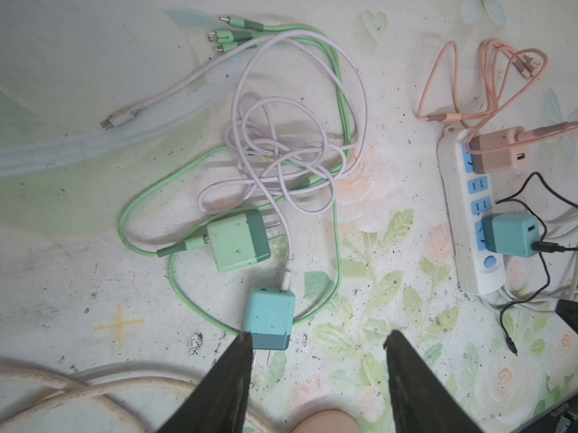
### Camera's-eye view: which sideways move, right or left, would risk hitting the plug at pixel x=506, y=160?
[A] left [B] right
[B]

### Which of the gripper's sides, left or right, faces the teal charger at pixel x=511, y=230 from the wrist camera's view?
[A] right [B] left
[A]

### Where would you grab the teal charger, its right or left side, to pull it out toward the nearest side edge of the image?
[A] left [B] right
[B]

### If a horizontal line sweeps up the photo from its bottom edge, which would it touch first, the teal charger or the plug?
[A] the teal charger [B] the plug
[A]

### If you cropped rows off the top of the photo one at a time, which of the plug or the teal charger would disappear first?
[A] the teal charger [B] the plug
[B]

